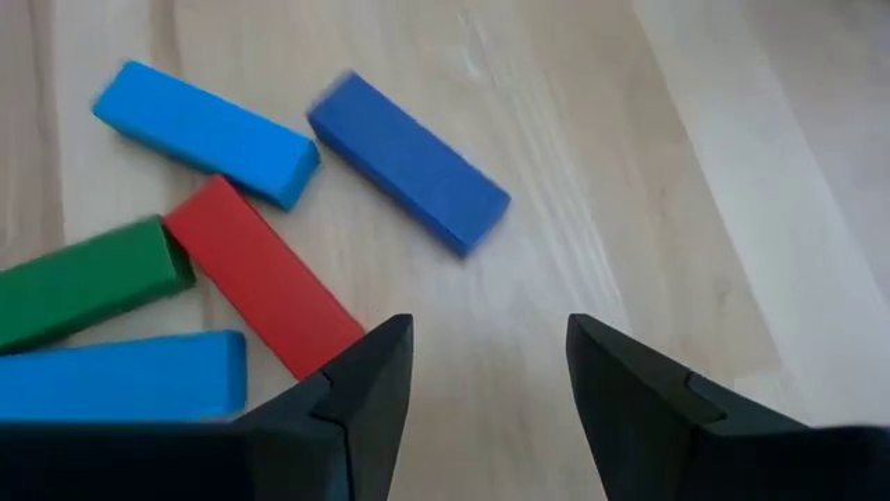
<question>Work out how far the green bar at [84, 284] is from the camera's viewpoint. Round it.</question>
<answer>It's roughly 14 cm from the lens.</answer>
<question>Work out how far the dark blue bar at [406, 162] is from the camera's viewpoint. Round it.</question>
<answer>It's roughly 15 cm from the lens.</answer>
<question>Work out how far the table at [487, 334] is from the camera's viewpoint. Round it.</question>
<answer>It's roughly 15 cm from the lens.</answer>
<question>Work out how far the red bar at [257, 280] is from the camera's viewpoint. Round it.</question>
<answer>It's roughly 14 cm from the lens.</answer>
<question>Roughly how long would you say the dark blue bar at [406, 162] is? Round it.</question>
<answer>About 8 cm, I think.</answer>
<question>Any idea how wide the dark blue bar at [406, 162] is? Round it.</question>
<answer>Somewhere near 3 cm.</answer>
